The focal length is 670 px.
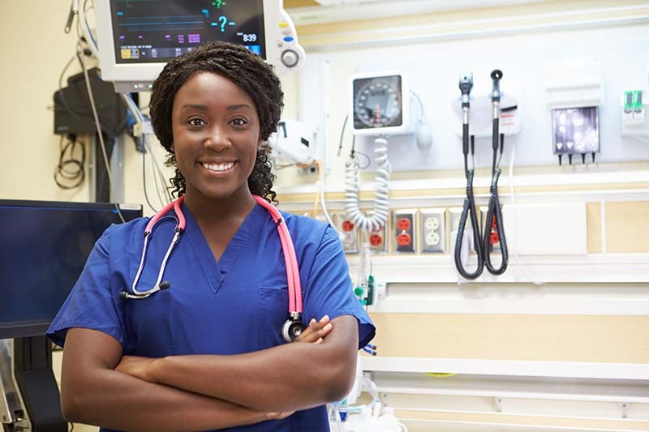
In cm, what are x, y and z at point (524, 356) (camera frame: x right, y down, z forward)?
(63, 44, 213)

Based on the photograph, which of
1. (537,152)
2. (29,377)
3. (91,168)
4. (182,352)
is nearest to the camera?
(182,352)

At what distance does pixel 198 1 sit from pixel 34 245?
83cm

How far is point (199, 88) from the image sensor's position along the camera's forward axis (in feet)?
3.93

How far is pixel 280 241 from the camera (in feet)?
4.13

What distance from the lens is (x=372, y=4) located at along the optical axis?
7.54ft

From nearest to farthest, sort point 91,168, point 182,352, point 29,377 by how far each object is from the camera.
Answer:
1. point 182,352
2. point 29,377
3. point 91,168

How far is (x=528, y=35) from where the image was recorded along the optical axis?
7.47ft

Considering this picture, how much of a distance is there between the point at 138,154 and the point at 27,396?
1063mm

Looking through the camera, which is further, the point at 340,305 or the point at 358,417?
the point at 358,417

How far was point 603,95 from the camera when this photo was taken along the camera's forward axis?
2123 millimetres

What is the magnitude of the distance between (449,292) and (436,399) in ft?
1.19

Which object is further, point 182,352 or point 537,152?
point 537,152

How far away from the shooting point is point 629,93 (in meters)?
2.05

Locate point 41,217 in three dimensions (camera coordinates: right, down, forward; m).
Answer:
(-0.80, 0.00, 1.90)

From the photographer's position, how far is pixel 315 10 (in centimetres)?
233

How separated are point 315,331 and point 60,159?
1.90 metres

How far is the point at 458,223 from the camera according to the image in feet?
7.16

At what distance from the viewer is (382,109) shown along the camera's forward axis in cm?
223

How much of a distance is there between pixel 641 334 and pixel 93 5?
190cm

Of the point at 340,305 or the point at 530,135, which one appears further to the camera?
the point at 530,135

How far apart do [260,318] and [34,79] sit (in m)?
2.05

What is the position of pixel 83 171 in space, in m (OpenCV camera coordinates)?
(-0.95, -0.18, 2.65)
